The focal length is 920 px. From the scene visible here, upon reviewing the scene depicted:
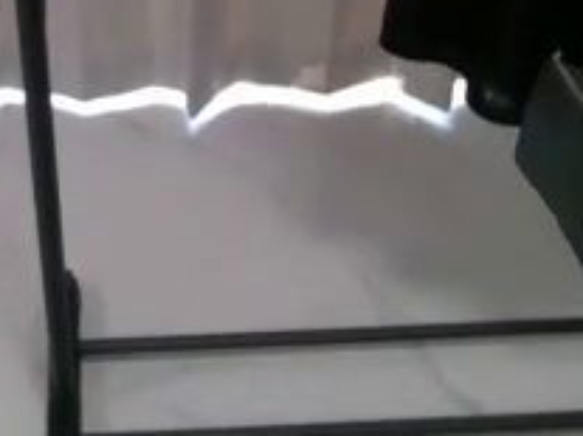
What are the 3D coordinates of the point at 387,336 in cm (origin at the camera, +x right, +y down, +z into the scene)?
(10.7, 13.9, 117.0)

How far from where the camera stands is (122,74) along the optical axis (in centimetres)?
156.6

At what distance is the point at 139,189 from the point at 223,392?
0.402 m

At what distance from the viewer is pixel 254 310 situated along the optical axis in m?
1.187

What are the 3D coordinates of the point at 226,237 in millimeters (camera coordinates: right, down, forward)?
(-95, 26, 1292)

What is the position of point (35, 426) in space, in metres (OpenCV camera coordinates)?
(-0.280, 0.227, 0.990)

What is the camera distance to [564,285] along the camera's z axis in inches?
50.64

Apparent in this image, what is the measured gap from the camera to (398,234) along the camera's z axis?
1.336 meters

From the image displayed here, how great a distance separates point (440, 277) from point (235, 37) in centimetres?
56.0

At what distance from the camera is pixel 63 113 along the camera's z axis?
149.8cm

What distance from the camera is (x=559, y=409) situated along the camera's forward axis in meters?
1.122

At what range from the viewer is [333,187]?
1.412 meters

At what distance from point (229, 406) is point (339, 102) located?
69.7cm

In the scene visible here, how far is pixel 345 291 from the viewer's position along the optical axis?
1.236 meters

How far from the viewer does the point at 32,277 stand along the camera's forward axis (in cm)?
118.1

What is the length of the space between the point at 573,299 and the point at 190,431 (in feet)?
1.781

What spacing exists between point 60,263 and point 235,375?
0.296 metres
